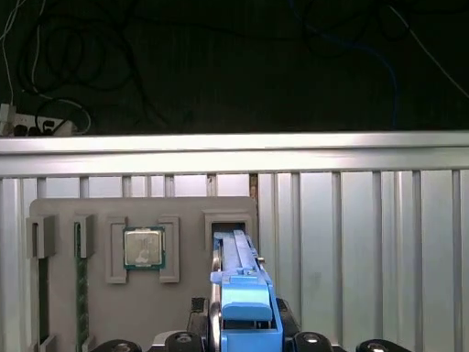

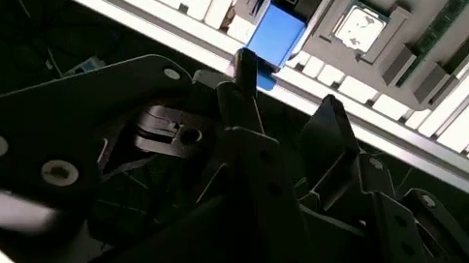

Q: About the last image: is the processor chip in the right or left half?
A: Right
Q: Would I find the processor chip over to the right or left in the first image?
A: Left
